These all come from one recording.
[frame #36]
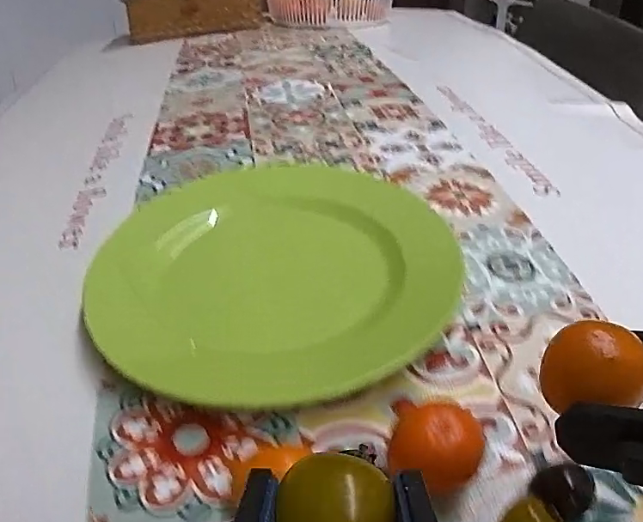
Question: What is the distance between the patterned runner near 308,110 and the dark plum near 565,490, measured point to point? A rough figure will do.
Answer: 46 cm

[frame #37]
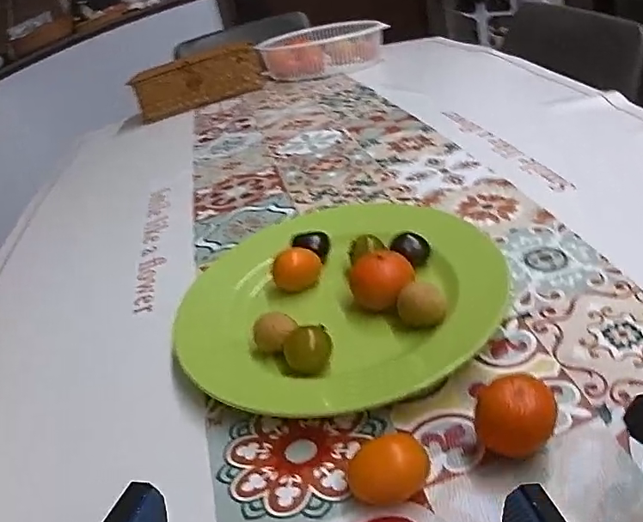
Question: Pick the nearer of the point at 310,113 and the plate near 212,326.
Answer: the plate near 212,326

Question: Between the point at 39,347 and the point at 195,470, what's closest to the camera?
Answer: the point at 195,470

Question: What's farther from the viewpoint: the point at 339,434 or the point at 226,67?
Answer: the point at 226,67

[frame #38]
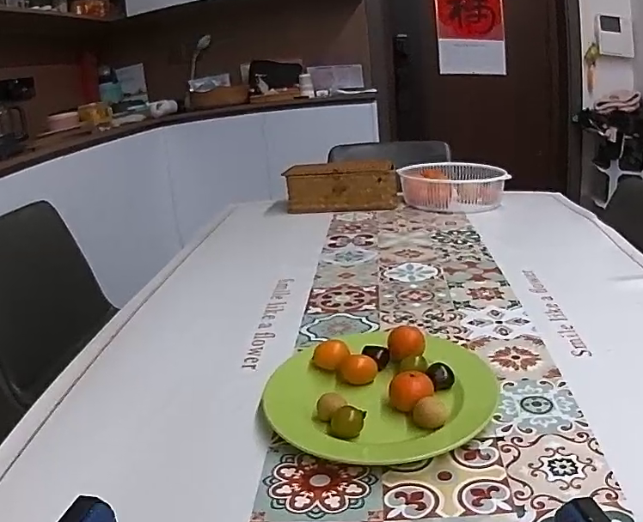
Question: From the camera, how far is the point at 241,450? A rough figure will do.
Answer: 44 cm

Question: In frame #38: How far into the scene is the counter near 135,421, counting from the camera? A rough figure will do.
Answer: 49 cm

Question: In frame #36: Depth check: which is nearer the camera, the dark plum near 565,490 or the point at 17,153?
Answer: the dark plum near 565,490

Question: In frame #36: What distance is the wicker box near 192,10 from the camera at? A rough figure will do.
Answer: 90 cm

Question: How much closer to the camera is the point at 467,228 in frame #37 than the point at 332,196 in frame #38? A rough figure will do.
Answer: 86 cm

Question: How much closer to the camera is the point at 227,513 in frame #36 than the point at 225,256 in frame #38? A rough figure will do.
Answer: 80 cm

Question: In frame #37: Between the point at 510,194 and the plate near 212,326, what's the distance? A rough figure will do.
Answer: 28 cm

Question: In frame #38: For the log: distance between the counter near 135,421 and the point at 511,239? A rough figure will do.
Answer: 74 cm

